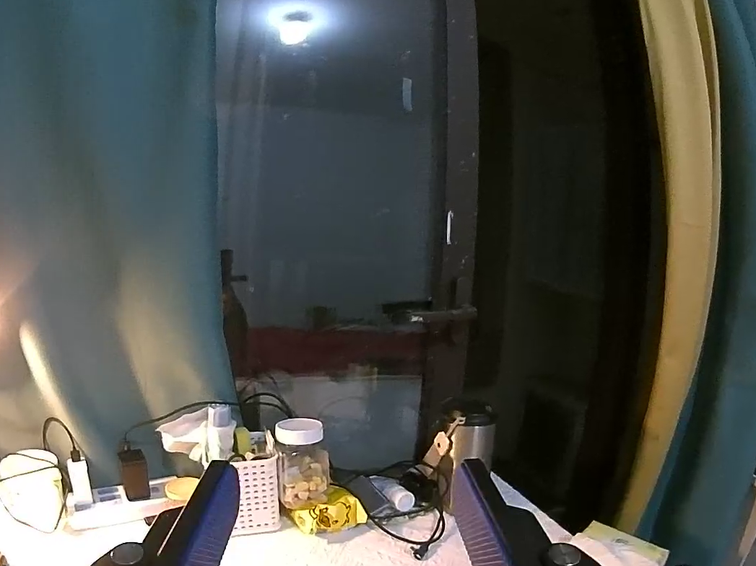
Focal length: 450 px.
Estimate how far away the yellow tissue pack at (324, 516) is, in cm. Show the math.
Actual span ≈ 8.9 cm
Edges: (301, 530), (358, 498)
Apparent span = √((358 − 301)² + (530 − 498)²) = 65 px
Depth = focal length × actual span ÷ apparent span = 450 × 8.9 ÷ 65 = 61.6 cm
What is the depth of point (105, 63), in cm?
38.5
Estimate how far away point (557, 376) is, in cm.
91.1
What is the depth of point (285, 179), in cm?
64.1
